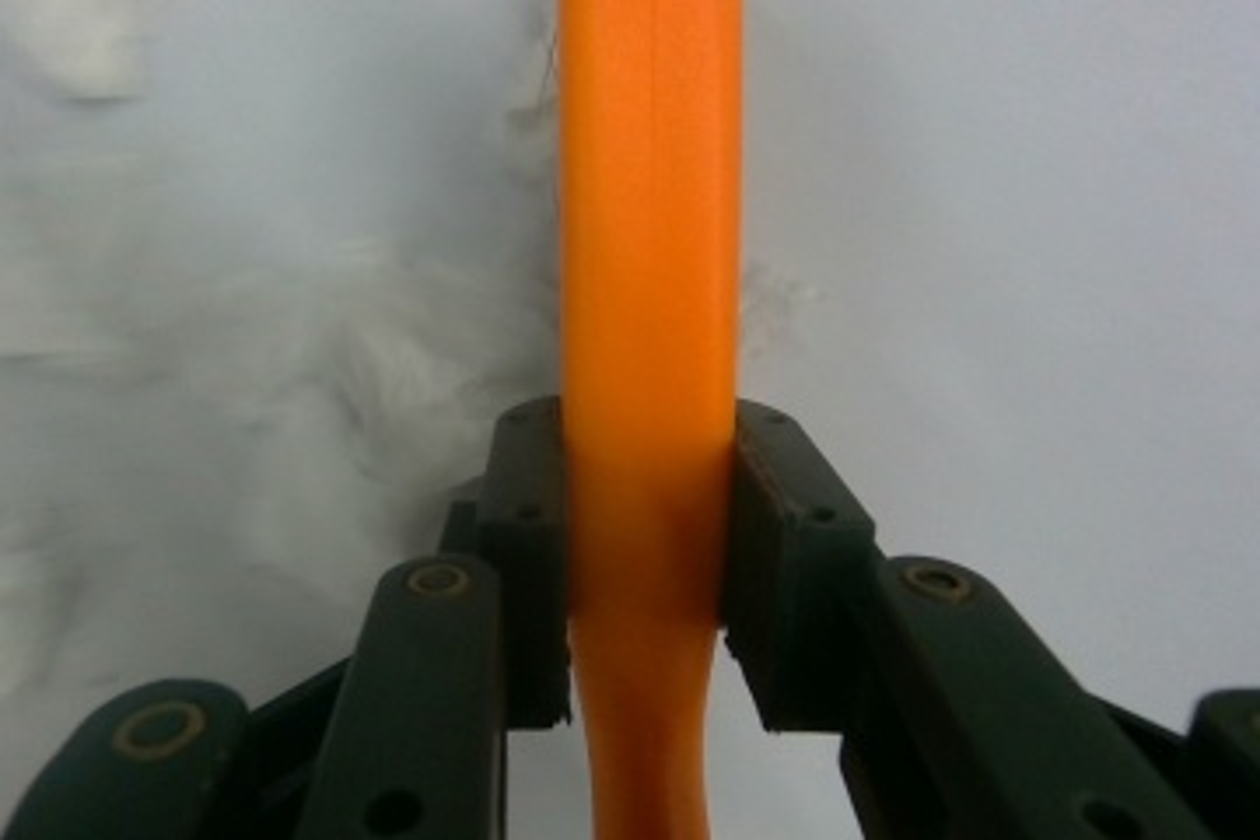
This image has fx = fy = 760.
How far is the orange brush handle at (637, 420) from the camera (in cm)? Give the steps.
Actual size ≈ 2.1 cm
Edges: (561, 420), (736, 420)
Size in the image = 736 - 561 = 175 px
Depth = focal length · actual size / size in the image = 760 · 2.1 / 175 = 9.1 cm
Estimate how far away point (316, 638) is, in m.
0.158
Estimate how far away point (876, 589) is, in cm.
7.1
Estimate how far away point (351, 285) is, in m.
0.158
